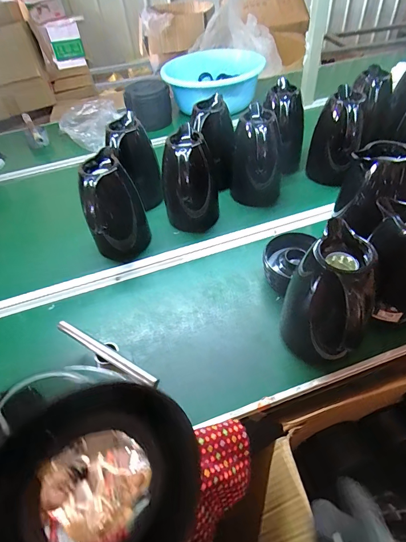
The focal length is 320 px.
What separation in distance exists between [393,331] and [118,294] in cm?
52.7

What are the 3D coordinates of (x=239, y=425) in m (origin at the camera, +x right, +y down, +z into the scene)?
(0.052, 0.221, 0.457)

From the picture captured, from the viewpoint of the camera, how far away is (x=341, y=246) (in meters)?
0.446

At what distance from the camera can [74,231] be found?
97.2 centimetres

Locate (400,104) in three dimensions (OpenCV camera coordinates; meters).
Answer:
(0.577, -0.486, 0.938)

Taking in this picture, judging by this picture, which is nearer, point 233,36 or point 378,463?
point 378,463

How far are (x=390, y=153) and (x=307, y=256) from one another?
28.7 centimetres

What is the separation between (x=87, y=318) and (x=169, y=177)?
36.7 cm

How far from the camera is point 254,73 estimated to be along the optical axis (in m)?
1.086

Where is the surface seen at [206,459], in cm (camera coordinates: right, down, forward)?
(0.5, 23.0, 39.2)

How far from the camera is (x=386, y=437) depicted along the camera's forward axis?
23.44 inches

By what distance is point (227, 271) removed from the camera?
2.199ft

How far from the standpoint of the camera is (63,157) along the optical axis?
1.090 m

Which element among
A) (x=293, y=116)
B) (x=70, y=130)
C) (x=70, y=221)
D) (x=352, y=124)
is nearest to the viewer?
(x=352, y=124)

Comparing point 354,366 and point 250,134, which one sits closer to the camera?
point 354,366

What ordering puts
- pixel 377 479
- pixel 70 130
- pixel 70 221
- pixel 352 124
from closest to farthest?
1. pixel 377 479
2. pixel 352 124
3. pixel 70 221
4. pixel 70 130

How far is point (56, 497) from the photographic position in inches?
7.35

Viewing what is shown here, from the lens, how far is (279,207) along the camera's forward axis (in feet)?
2.718

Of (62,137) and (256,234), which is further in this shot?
(62,137)

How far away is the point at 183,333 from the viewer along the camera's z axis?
23.03 inches

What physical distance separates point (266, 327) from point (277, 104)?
22.53 inches

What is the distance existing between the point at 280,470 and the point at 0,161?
1.156 metres

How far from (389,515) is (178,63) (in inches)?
56.76
